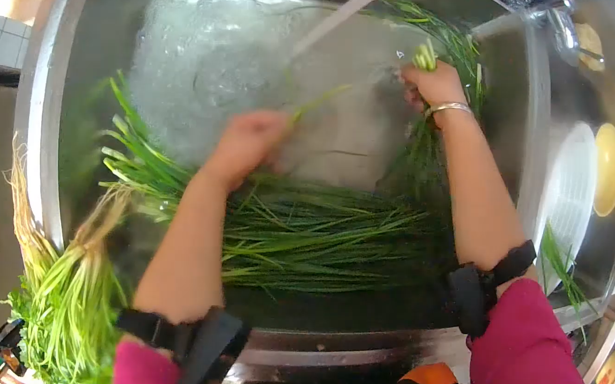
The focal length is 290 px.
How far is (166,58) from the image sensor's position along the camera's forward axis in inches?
11.54

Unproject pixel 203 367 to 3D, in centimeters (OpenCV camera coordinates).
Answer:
(-7.3, 12.0, 16.0)

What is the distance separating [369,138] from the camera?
386 mm

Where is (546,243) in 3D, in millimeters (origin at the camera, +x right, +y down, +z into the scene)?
(510, 88, 438)

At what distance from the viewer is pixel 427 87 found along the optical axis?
12.22 inches

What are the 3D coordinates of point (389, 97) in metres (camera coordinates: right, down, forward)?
(0.113, -0.133, 0.368)

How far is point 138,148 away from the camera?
1.002 ft

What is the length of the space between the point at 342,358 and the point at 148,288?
212 mm

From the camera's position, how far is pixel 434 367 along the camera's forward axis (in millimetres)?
225

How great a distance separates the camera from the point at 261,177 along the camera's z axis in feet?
1.122

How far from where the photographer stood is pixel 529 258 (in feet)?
0.766

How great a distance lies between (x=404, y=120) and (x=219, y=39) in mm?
270

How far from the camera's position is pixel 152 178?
0.313 m

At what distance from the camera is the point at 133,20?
275 millimetres
